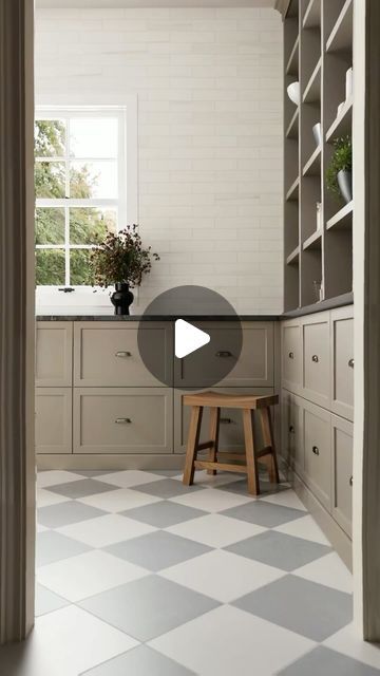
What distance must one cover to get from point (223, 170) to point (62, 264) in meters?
1.34

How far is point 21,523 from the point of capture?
1.53 metres

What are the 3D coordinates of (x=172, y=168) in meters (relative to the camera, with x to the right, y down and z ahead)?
(-0.12, -1.19, 4.24)

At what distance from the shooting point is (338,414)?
220 cm

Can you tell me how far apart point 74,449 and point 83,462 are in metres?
0.10

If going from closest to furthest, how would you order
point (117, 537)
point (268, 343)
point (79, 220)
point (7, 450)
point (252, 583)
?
point (7, 450), point (252, 583), point (117, 537), point (268, 343), point (79, 220)

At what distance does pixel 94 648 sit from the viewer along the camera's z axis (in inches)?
58.8

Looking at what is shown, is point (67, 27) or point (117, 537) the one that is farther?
point (67, 27)

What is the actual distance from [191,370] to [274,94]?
2.09 metres

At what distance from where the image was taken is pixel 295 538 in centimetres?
235

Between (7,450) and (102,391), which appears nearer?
(7,450)

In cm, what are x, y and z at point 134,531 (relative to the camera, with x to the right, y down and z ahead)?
(-22, 78, 244)

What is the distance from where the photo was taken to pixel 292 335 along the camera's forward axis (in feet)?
10.5

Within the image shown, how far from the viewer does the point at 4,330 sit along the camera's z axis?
1500 mm

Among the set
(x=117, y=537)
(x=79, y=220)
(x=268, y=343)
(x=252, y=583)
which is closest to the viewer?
(x=252, y=583)

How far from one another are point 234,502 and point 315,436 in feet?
1.74

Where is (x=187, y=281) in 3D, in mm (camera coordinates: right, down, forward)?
(-19, -398, 4242)

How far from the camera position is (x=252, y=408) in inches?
118

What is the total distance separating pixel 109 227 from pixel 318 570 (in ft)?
9.96

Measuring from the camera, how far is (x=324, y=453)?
8.05 ft

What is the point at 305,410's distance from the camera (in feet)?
9.52

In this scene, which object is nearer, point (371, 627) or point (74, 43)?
point (371, 627)

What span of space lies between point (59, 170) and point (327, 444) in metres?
3.02
